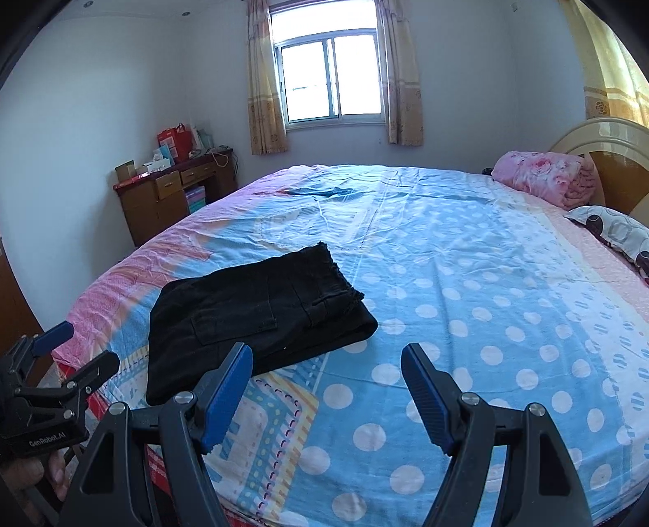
* **far object the point at (118, 222) vs the point at (149, 379):** The point at (118, 222)
* **straight-line distance the point at (121, 230) to the point at (149, 379):** 7 feet
* **real distance the point at (270, 373) to the point at (220, 150):** 8 feet
* **dist the point at (365, 343) to the point at (152, 163):** 7 feet
* **the point at (121, 230) camera distance:** 6 feet
